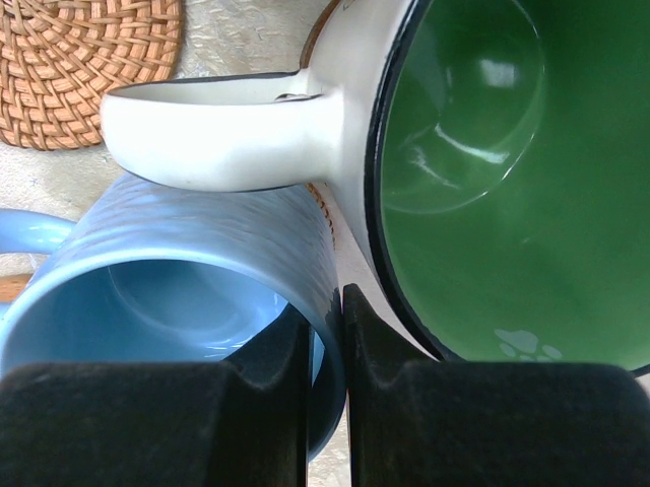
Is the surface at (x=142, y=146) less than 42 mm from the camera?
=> No.
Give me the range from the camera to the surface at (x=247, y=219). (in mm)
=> 106 mm.
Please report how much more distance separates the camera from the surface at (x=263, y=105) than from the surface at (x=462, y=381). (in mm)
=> 35 mm.
